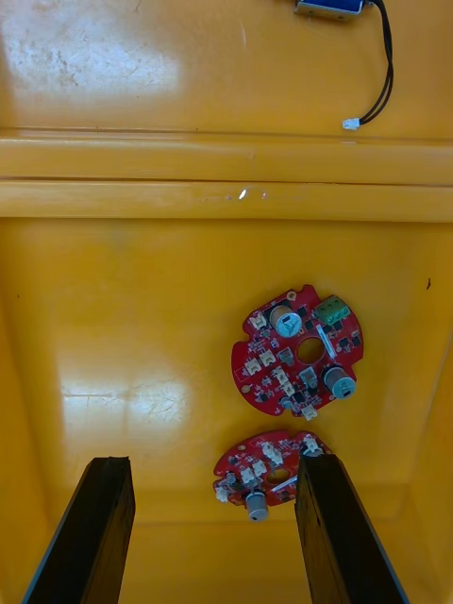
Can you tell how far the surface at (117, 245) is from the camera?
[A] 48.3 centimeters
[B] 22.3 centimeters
[B]
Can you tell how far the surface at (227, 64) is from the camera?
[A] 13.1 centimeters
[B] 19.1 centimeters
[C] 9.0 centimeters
[B]
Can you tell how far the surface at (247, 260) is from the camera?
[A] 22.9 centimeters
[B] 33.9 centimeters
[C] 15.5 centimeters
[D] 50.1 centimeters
[A]
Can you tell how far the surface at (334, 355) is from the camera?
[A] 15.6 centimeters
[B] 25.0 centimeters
[B]
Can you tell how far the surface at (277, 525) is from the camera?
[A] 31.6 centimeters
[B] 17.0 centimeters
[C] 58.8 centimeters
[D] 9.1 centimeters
[A]
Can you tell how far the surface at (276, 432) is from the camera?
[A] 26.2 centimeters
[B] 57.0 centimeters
[A]
